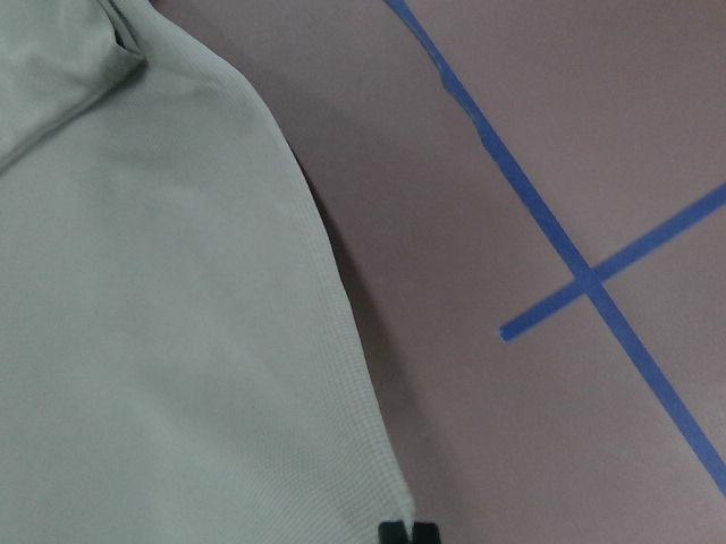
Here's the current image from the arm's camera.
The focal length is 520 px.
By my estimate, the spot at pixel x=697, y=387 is 0.29 meters from the camera.
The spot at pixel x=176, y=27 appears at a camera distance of 0.34 meters.
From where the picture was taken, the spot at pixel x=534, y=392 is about 0.31 meters away.
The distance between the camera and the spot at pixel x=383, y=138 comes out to 0.32 meters.
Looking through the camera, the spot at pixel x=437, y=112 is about 0.31 meters away.
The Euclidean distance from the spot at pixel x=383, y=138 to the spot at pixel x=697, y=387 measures 0.23 meters.
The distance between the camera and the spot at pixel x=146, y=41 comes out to 0.34 meters.
